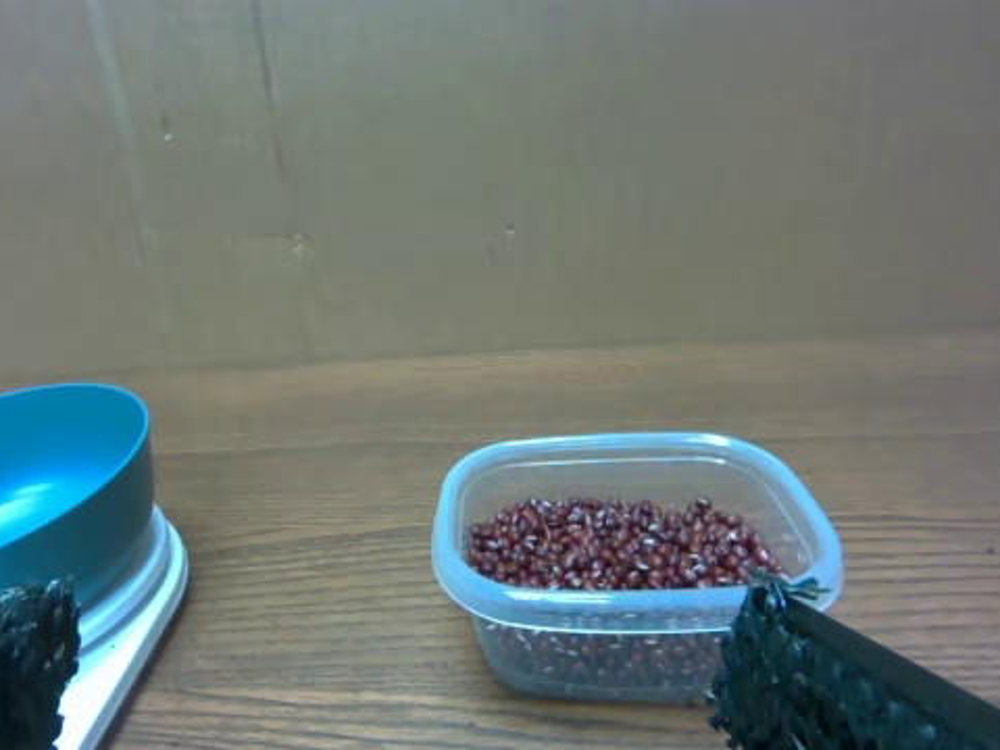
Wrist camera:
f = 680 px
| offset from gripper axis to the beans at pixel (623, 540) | right 10.0 cm, down 13.3 cm |
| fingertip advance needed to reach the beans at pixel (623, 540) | 18.5 cm |
